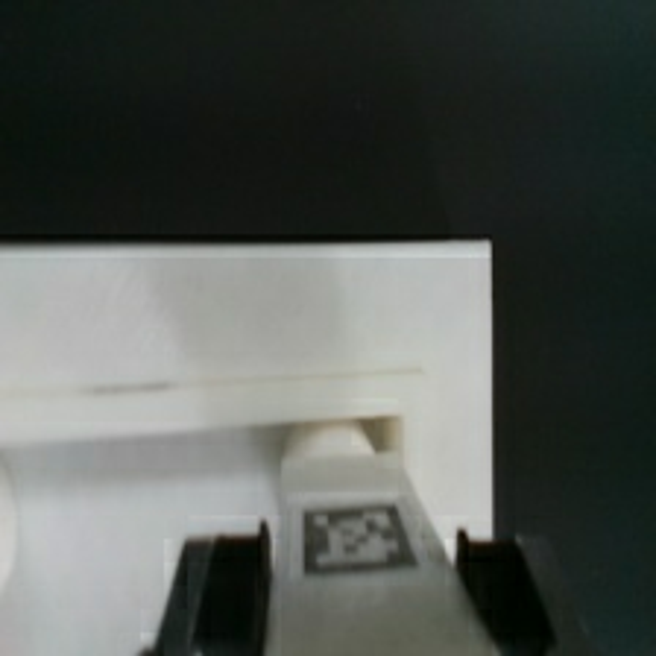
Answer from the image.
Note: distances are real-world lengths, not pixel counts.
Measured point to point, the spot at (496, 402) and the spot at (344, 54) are 9 cm apart.
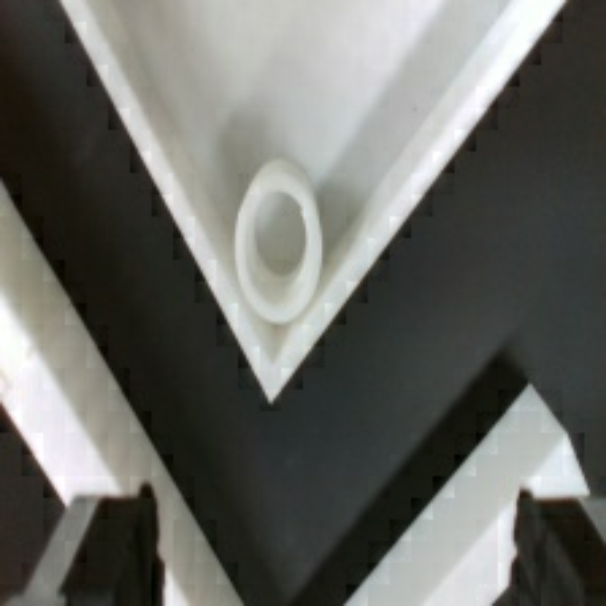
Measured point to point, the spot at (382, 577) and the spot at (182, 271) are 13 cm apart.
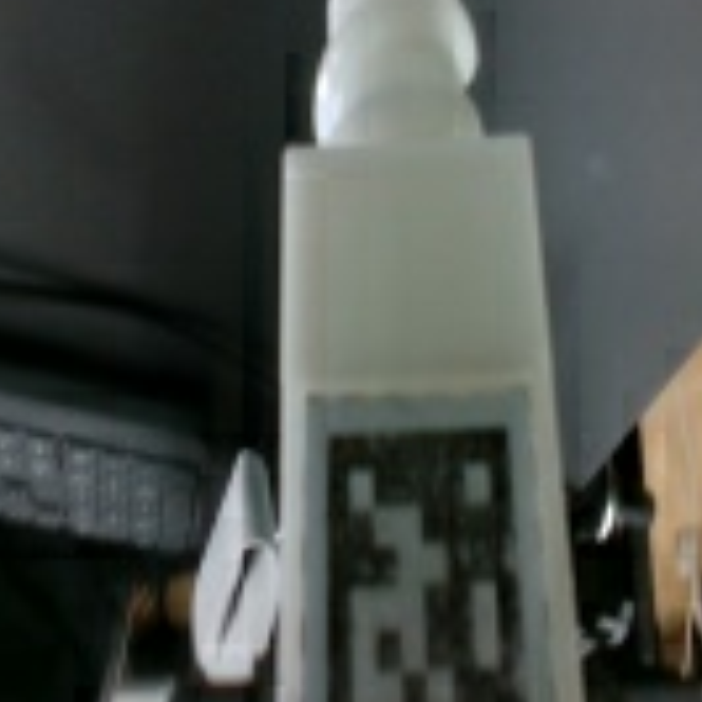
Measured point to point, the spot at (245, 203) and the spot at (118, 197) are 6 cm apart.
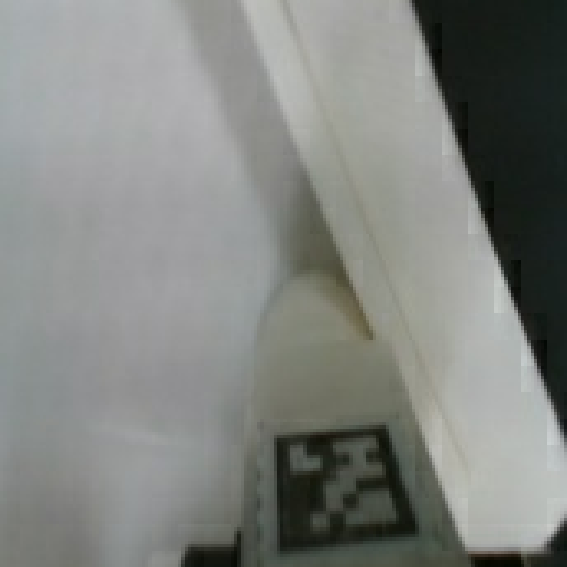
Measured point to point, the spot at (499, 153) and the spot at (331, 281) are 5 cm apart.
